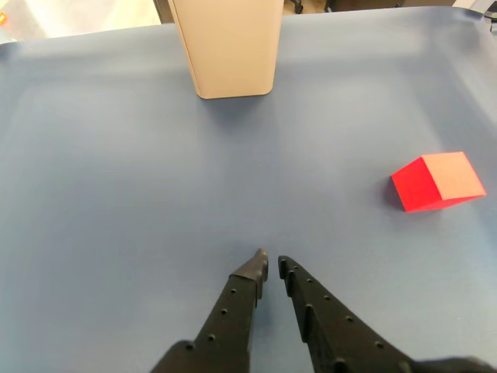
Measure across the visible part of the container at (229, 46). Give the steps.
True size ≈ 7.2 cm
Edges: (185, 49), (277, 49)
Apparent size = 277 - 185 = 92 px
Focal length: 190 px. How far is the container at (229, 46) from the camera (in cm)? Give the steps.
Depth = focal length · true size / apparent size = 190 · 7.2 / 92 = 14.9 cm
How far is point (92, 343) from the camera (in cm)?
12.2
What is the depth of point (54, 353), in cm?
12.1
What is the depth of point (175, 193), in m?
0.155
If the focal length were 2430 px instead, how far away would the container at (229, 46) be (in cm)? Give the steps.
Depth = focal length · true size / apparent size = 2430 · 7.2 / 92 = 190.2 cm
